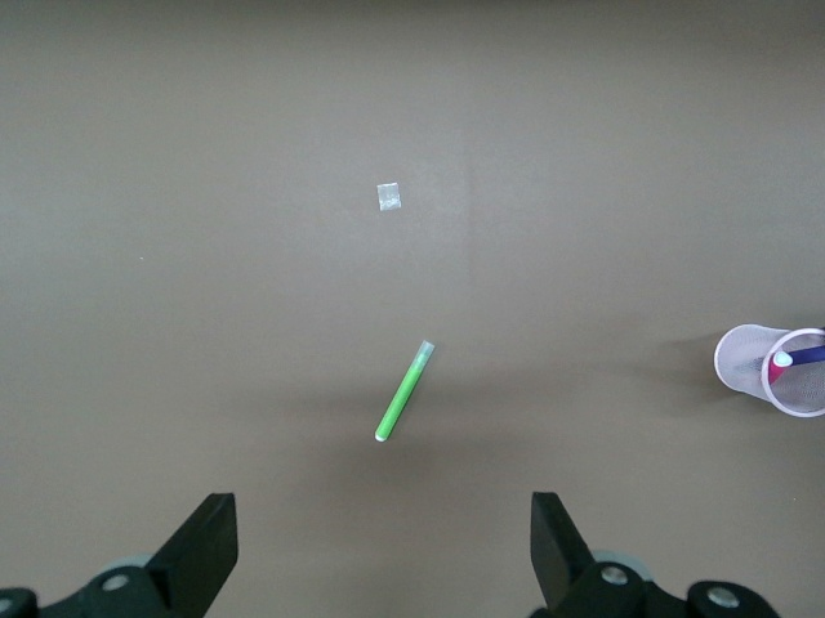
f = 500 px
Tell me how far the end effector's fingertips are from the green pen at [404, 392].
420 mm
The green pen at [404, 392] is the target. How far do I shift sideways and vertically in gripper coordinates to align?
left: 5 mm and down: 65 mm
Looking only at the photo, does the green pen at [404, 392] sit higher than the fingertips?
yes
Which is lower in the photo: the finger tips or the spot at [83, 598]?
the spot at [83, 598]
